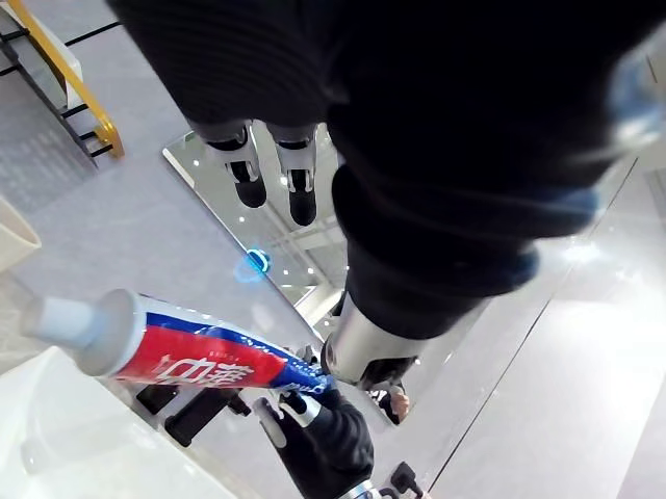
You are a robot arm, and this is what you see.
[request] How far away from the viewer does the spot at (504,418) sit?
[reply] 87.7cm
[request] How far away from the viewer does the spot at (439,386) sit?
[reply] 81.9cm
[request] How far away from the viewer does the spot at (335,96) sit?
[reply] 6.4cm
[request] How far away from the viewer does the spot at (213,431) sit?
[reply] 56.1cm
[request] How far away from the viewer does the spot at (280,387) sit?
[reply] 21.7cm
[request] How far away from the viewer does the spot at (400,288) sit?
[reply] 8.9cm
